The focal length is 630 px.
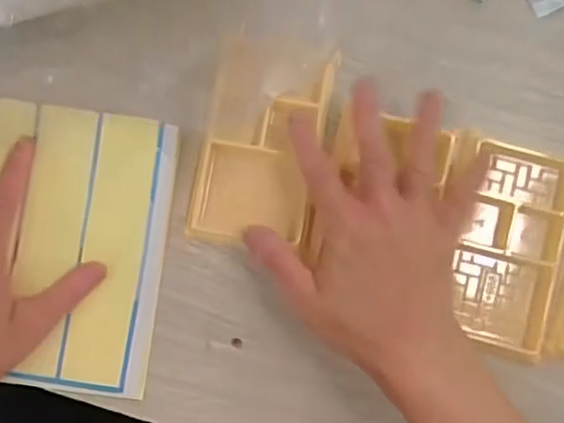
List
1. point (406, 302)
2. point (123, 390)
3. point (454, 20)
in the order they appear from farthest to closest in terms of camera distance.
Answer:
1. point (454, 20)
2. point (123, 390)
3. point (406, 302)

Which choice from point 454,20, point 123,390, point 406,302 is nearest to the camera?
point 406,302

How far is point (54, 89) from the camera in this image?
0.357 metres

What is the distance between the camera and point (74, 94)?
0.366 metres

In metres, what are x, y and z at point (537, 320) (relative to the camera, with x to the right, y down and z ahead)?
(0.162, 0.070, 0.407)

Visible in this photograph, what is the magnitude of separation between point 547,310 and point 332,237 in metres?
0.155

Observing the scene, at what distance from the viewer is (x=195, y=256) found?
0.400 meters

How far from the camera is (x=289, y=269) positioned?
1.198ft

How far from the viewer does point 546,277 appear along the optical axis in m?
0.407

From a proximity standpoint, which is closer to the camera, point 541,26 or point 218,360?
point 218,360

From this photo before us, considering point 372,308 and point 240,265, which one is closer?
point 372,308

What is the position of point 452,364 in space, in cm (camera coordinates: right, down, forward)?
(8.9, 8.0, 33.2)

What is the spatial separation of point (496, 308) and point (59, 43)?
31.5 cm

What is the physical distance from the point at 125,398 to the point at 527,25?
0.362 m

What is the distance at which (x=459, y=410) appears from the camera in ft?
1.082

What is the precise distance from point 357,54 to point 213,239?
15.8 cm

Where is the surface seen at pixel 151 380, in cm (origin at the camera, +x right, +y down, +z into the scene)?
(-8.2, 10.5, 38.8)

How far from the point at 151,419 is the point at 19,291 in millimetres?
114

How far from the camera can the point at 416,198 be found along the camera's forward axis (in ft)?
1.248

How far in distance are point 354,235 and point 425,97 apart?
98 mm

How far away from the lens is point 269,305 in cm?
40.1

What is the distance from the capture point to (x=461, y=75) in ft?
1.419
